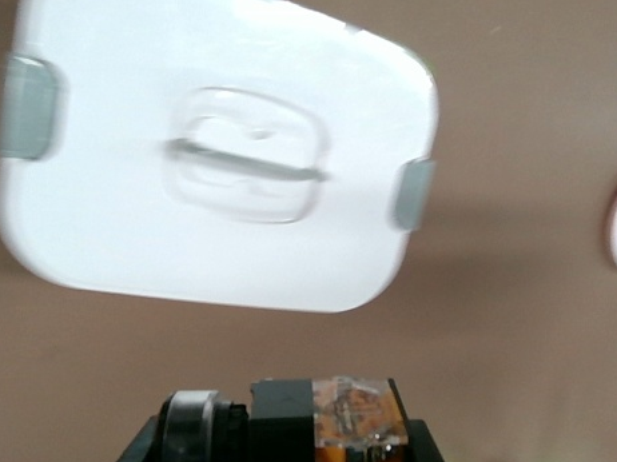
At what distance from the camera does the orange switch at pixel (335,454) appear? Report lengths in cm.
12.3 cm
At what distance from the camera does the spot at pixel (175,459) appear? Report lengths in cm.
12.6 cm
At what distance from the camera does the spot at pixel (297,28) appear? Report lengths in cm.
39.8 cm
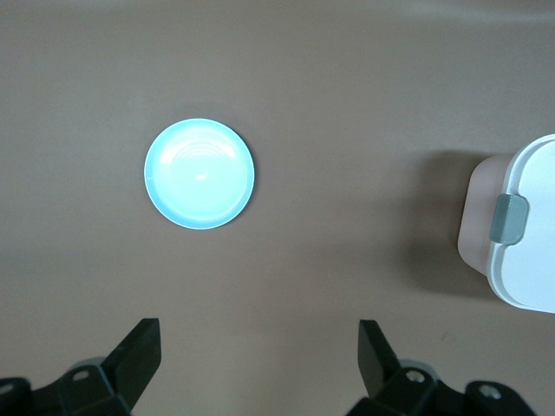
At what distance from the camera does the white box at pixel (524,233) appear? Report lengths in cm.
43.8 cm
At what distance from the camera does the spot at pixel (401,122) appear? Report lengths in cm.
57.2 cm
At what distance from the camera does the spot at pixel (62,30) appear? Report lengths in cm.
55.1 cm
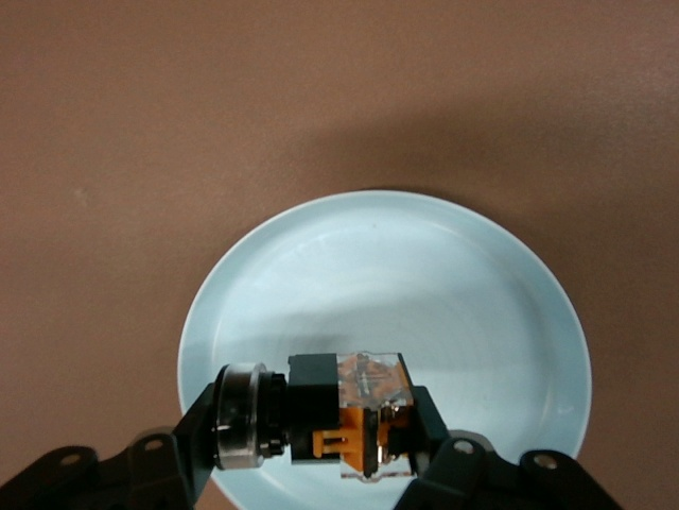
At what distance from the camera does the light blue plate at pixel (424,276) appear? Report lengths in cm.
18.6 cm
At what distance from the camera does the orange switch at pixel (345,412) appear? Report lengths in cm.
12.8 cm
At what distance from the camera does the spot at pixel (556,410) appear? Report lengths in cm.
18.7 cm
